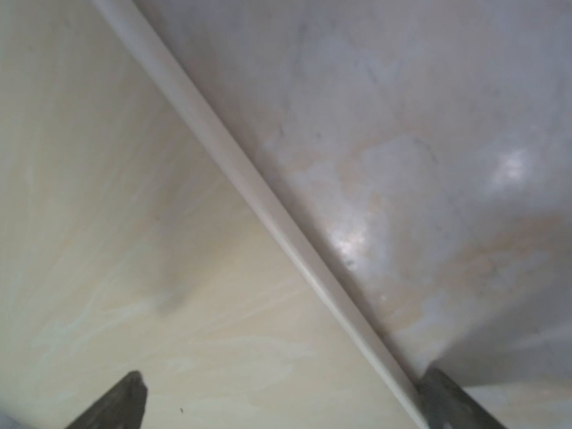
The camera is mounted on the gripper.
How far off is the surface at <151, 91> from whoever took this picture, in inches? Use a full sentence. From the viewpoint of this photo, the surface at <151, 91> is 2.8 inches away.
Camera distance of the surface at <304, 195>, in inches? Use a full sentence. From the lens, the surface at <304, 195> is about 2.9 inches away.
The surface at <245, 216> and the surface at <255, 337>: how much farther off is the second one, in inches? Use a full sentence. The distance from the camera to the surface at <255, 337> exceeds that to the surface at <245, 216> by 1.1 inches.
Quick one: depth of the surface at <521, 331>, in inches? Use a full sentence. The picture puts the surface at <521, 331> at a depth of 2.9 inches.
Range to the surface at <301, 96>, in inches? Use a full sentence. In camera coordinates, the surface at <301, 96> has a depth of 2.4 inches.
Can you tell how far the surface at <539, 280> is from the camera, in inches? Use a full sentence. The range from the camera to the surface at <539, 280> is 2.6 inches.
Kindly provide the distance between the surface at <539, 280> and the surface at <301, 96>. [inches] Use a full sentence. The actual distance between the surface at <539, 280> and the surface at <301, 96> is close to 2.7 inches.
